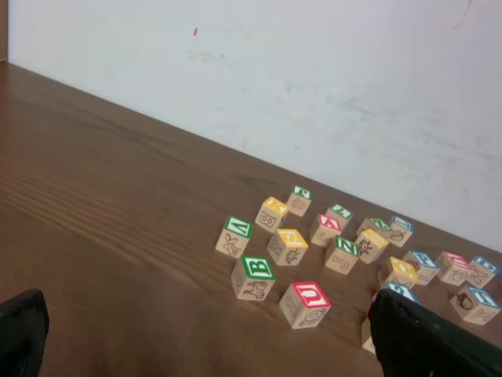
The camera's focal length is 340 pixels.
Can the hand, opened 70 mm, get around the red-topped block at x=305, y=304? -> yep
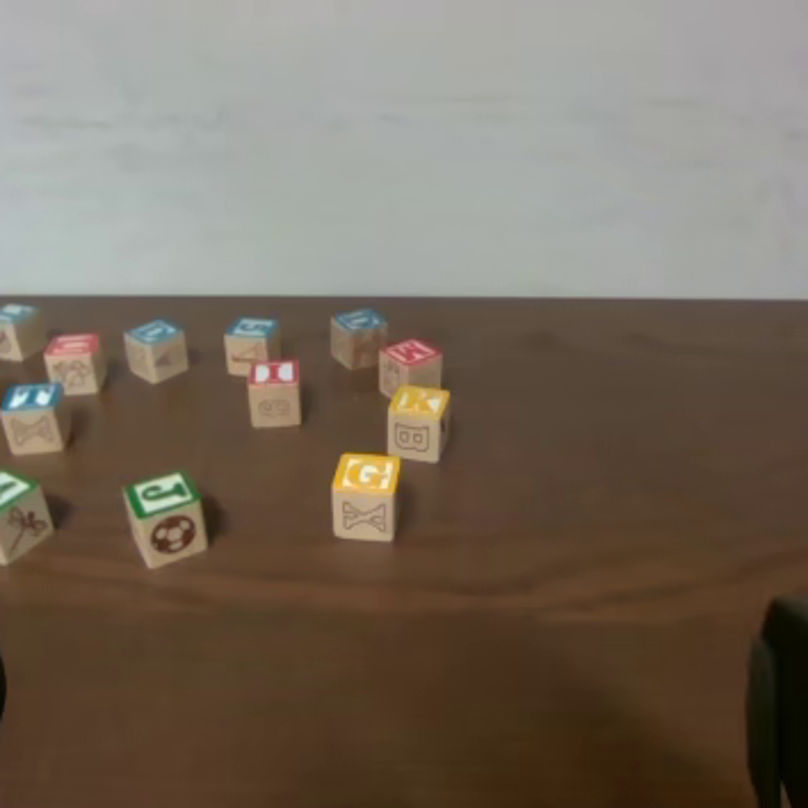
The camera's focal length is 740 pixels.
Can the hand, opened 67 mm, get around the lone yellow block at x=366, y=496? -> yep
